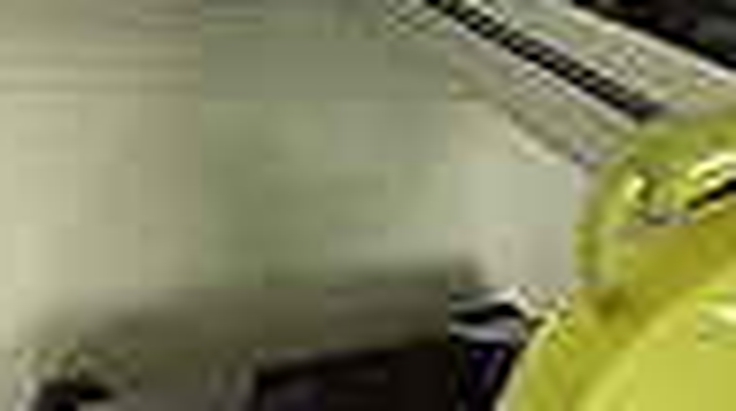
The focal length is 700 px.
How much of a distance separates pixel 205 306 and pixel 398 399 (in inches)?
11.33

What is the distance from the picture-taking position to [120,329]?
0.823 meters

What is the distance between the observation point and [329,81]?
99.1 cm

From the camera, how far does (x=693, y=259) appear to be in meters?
0.135

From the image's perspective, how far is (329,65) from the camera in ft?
3.259

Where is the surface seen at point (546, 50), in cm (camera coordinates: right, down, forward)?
(11.4, -9.9, 45.5)

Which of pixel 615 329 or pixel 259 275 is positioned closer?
pixel 615 329

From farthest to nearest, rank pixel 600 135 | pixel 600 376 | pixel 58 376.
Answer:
pixel 58 376
pixel 600 135
pixel 600 376

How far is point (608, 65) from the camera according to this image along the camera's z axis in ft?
1.368

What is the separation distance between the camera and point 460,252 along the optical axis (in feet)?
3.543

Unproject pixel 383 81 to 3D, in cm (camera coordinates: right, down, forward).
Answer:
(2.2, -18.2, 103.7)

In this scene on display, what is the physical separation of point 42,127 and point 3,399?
30.6 centimetres

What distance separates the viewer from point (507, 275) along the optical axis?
112.2 centimetres

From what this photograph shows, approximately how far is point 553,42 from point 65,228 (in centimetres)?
59.9

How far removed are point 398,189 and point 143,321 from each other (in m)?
0.405

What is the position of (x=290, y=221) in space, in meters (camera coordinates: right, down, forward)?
(-0.104, 0.021, 0.941)

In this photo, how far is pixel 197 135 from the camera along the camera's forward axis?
88.8 centimetres

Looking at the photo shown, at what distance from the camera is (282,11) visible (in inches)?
37.96

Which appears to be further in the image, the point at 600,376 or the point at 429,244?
the point at 429,244

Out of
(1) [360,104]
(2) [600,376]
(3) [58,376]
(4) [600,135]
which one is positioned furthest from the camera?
(1) [360,104]

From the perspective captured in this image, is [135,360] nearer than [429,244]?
Yes

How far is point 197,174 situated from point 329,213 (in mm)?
190

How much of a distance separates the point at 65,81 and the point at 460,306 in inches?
24.78
